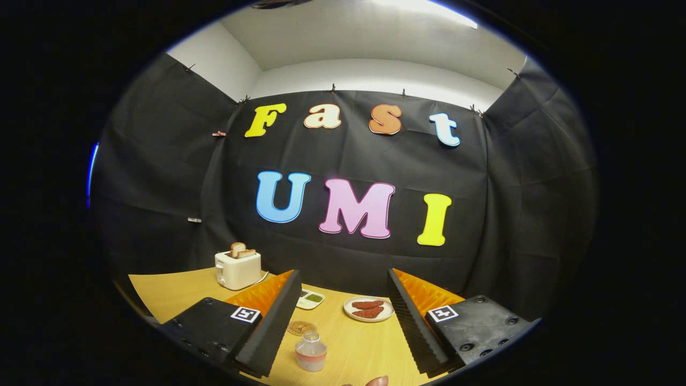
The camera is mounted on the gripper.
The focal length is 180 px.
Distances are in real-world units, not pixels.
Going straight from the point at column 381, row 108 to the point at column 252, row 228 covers 115.2cm.
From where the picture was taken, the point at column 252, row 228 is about 88.2cm away.
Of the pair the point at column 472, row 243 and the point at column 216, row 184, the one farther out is the point at column 216, row 184.
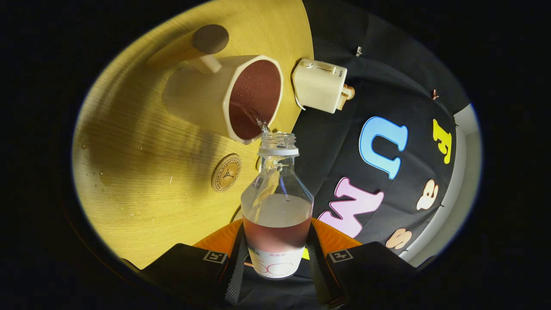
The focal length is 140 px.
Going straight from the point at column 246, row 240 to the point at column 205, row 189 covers 12.9cm.
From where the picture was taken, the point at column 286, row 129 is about 56.6cm away.
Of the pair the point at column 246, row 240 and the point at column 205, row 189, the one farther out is the point at column 205, row 189.
